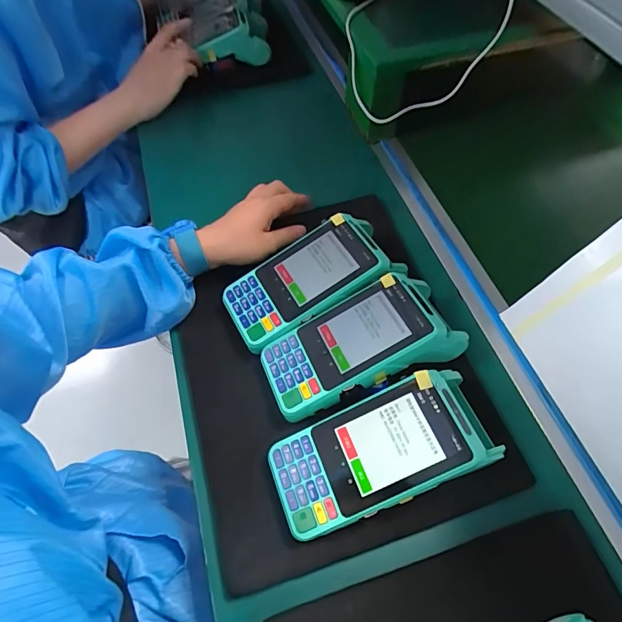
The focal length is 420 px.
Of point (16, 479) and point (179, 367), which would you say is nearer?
point (16, 479)

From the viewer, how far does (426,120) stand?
0.544 metres

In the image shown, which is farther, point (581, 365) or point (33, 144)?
point (33, 144)

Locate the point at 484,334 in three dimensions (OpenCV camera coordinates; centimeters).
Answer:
(17.1, 2.3, 41.9)

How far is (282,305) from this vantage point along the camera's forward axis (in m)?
0.386

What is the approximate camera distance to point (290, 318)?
14.86 inches

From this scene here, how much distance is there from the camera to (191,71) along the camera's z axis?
54.7 centimetres

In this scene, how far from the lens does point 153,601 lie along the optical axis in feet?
1.170

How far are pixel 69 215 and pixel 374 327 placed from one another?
532 millimetres

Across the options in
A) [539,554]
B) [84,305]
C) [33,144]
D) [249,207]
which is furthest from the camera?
[33,144]

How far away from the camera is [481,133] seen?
62.8 cm

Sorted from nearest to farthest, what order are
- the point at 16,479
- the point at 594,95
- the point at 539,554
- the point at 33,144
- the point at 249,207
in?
the point at 16,479, the point at 539,554, the point at 249,207, the point at 33,144, the point at 594,95

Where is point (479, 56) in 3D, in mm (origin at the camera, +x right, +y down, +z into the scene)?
(175, -263, 437)

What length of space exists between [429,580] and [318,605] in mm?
81

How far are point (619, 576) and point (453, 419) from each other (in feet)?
0.519

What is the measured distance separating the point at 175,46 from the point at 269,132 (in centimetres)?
21.8

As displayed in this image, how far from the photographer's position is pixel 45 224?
2.073ft

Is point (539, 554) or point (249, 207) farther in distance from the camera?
point (249, 207)

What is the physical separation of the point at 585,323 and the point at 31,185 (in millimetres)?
611

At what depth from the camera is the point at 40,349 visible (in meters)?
0.331

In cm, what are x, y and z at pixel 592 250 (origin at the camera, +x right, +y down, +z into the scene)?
(22.6, -4.9, 33.8)

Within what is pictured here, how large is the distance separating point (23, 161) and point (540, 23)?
0.592 m

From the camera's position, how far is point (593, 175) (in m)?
0.678
